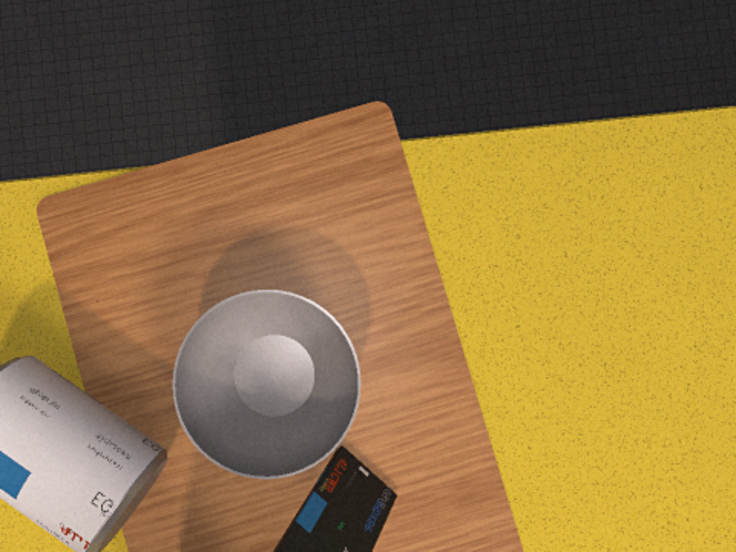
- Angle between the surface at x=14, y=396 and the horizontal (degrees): 40
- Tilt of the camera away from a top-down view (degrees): 4
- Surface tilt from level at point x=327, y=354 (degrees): 39
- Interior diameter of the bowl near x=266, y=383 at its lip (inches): 4
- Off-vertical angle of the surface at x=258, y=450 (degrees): 37
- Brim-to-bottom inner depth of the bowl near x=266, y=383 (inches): 2
